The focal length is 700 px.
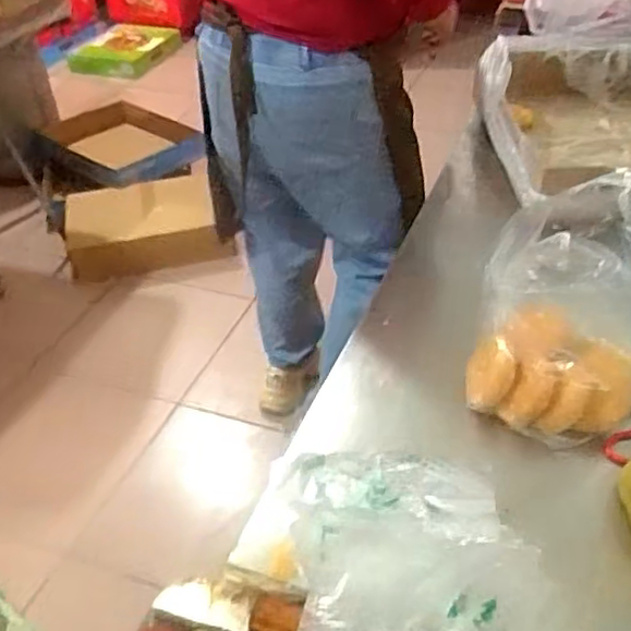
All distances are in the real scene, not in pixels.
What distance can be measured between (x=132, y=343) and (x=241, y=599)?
1241 mm

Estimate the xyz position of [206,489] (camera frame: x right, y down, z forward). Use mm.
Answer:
(-219, 353, 1455)

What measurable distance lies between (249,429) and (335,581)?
1.074 m

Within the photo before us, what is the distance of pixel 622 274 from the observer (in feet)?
1.764

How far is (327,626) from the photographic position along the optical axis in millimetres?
456

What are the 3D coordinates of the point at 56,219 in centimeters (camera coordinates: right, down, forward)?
(-75.0, -28.0, 210.0)

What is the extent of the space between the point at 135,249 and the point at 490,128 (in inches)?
50.87

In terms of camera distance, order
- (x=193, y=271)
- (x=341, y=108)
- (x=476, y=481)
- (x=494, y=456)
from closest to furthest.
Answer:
1. (x=476, y=481)
2. (x=494, y=456)
3. (x=341, y=108)
4. (x=193, y=271)

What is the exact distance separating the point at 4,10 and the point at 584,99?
3.905 ft

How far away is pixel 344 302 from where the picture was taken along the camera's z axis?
1293mm

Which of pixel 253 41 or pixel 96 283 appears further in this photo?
pixel 96 283

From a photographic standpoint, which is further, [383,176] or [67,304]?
[67,304]

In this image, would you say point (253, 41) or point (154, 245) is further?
point (154, 245)

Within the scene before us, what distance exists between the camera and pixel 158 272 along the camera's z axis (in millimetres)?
2001

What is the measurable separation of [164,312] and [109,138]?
914 mm

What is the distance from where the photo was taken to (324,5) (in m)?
0.961

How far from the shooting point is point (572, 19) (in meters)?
1.330

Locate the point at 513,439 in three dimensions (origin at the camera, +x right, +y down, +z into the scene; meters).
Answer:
(0.181, 0.113, 0.631)

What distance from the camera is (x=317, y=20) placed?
98.2cm

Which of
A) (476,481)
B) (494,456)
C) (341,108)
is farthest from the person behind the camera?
(341,108)

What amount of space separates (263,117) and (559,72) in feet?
1.716

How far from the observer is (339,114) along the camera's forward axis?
100.6cm

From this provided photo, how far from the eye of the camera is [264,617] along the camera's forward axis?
52.8cm
